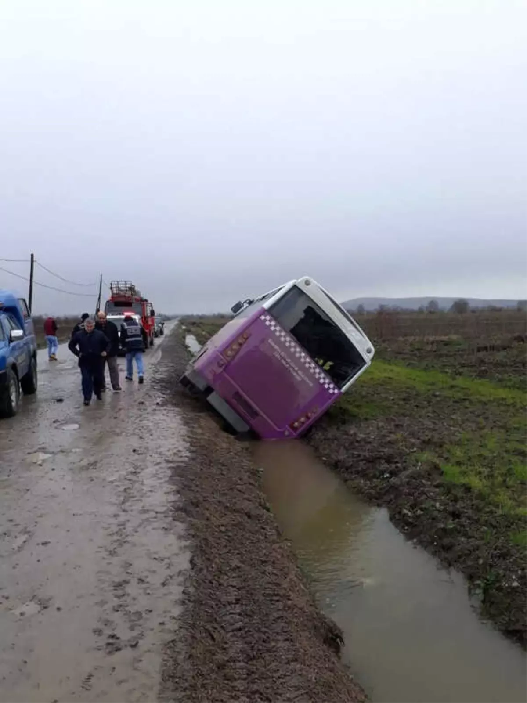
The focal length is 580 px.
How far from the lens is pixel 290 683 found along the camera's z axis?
132 inches

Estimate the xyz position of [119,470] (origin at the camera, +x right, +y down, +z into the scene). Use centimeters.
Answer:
(-170, 140, 687)

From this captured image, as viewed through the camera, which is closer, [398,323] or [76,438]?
[76,438]

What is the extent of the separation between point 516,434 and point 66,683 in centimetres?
830

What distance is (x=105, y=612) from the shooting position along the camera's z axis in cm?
381

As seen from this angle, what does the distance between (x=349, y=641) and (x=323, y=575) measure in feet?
3.80

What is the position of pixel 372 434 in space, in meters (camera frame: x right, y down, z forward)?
(1.89, 1.45, 10.16)

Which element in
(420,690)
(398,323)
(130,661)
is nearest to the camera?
(130,661)

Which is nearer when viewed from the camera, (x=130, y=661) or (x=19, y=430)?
(x=130, y=661)

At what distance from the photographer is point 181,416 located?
10.4 metres

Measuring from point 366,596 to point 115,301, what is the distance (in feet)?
84.4

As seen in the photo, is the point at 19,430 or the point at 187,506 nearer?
the point at 187,506

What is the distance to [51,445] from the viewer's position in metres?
8.06

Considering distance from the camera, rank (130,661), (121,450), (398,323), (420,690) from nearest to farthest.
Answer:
(130,661) → (420,690) → (121,450) → (398,323)

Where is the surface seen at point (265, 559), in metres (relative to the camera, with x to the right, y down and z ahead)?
(0.02, 1.83, 5.15)

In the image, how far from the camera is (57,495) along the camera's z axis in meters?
5.98

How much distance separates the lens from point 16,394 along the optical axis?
1045 cm

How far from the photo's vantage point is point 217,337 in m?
11.8

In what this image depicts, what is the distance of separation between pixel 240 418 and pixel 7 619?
6788mm

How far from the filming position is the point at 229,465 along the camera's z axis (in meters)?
8.05

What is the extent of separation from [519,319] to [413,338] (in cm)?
1241

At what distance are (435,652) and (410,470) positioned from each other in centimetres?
344

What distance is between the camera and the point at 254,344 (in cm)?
970
